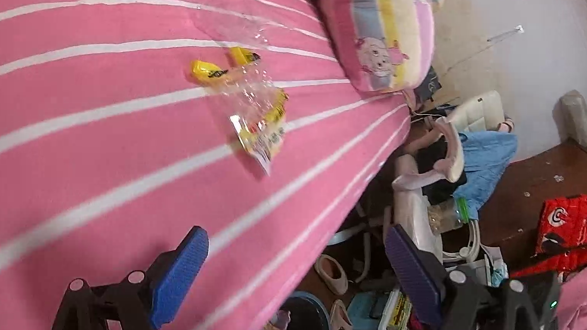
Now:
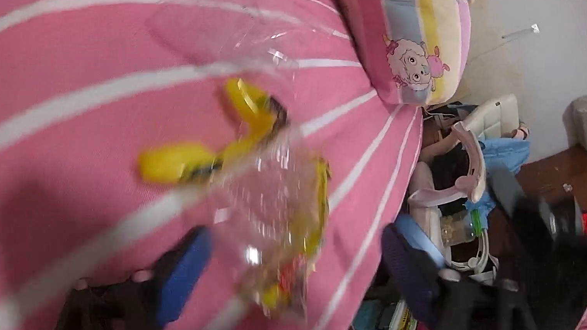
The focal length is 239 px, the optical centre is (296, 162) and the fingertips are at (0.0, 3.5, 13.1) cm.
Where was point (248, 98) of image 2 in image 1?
[241, 53]
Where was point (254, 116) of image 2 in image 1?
[243, 61]
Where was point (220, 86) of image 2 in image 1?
[227, 51]
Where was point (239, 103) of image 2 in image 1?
[236, 56]
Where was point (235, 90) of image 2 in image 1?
[235, 50]
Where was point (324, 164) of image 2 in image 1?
[283, 92]
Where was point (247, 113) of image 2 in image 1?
[240, 60]
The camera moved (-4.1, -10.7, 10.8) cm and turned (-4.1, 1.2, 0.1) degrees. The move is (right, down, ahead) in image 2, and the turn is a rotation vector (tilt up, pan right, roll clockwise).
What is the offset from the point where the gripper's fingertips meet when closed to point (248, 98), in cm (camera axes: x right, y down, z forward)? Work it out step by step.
Match in image 1: (241, 53)
Lens distortion: too large to triangulate
Depth ≈ 13.2 cm
Right of the camera ≈ -2.8 cm
Down from the camera ≈ -3.7 cm
From the fingertips = (right, down, depth) − fingertips = (-2.8, -3.7, 13.2) − (0.0, 3.5, 13.1) = (-2.8, -7.2, 0.1) cm
Is that point where the fingertips would close? no
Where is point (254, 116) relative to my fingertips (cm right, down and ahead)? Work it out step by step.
Match in image 1: (243, 61)
Lens distortion: too large to triangulate
Depth ≈ 13.1 cm
Right of the camera = (x − centre x) × depth ÷ focal length = (254 − 296) × 13.1 ÷ 239 = -2.3 cm
Down from the camera = (y − centre y) × depth ÷ focal length = (116 − 162) × 13.1 ÷ 239 = -2.5 cm
From the fingertips = (right, down, depth) − fingertips = (-2.3, -2.5, 13.1) − (0.0, 3.5, 13.1) = (-2.3, -6.0, 0.0) cm
Is that point where the fingertips would close? no
